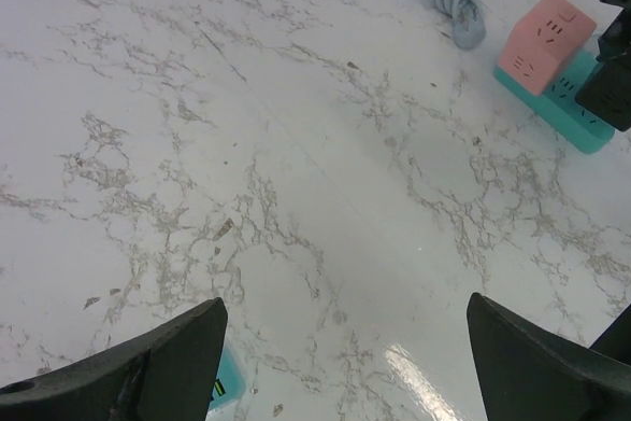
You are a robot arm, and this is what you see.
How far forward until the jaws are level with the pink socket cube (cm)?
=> 33.9 centimetres
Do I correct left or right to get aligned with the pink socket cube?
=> right
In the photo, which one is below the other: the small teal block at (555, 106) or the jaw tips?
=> the jaw tips
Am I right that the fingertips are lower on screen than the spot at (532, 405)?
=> nope
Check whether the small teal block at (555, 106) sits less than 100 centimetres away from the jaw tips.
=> yep
